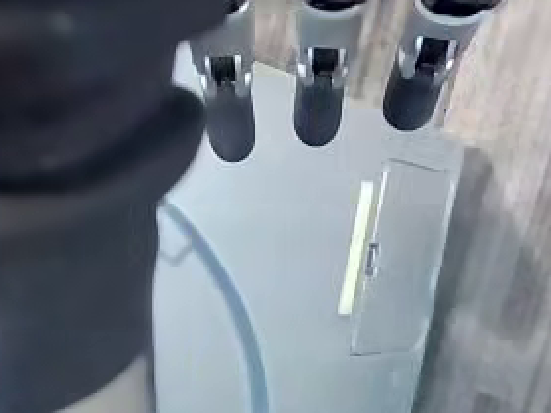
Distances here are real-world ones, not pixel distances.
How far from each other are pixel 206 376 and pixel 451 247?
257mm

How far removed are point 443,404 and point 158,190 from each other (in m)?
0.48

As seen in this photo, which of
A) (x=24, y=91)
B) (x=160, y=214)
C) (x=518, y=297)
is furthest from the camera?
(x=518, y=297)

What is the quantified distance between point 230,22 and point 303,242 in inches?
9.78

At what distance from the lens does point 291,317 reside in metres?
0.37

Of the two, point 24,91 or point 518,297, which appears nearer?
point 24,91

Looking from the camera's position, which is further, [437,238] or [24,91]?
[437,238]

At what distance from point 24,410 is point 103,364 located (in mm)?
10

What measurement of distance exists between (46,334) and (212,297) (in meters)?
0.26

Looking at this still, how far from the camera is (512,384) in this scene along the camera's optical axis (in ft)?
1.49

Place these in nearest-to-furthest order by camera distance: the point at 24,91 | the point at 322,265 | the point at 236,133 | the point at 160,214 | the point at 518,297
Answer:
the point at 24,91, the point at 236,133, the point at 160,214, the point at 322,265, the point at 518,297

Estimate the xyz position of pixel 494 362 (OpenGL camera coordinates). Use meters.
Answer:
(0.172, -0.123, -0.465)

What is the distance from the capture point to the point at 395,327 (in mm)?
443

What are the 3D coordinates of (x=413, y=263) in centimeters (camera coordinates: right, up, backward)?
(10.4, -4.3, -44.4)

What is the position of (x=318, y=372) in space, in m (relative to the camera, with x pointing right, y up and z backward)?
(0.029, -0.110, -0.395)

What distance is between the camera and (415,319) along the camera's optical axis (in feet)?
1.50

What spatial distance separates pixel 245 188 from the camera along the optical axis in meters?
0.32

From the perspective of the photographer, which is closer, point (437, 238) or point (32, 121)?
point (32, 121)

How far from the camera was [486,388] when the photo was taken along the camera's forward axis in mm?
469

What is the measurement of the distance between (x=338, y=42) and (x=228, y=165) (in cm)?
17.0

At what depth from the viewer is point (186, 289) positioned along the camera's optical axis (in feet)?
1.02

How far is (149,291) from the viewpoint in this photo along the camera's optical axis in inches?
3.22

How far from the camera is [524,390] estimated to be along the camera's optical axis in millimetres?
447
